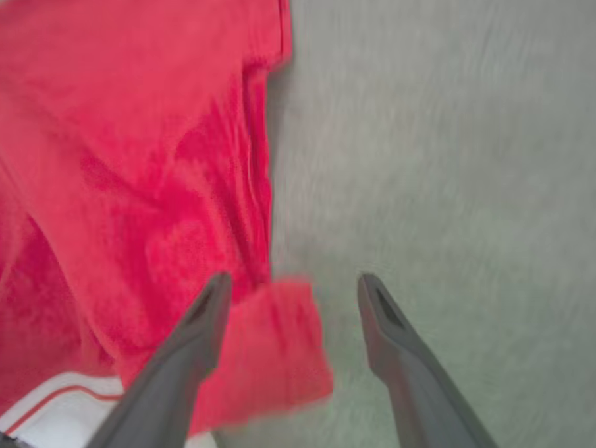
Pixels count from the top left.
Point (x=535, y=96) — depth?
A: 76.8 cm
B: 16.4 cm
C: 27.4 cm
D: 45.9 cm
B
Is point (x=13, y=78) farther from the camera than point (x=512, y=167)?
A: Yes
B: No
A
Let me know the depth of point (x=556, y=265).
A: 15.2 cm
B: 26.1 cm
A
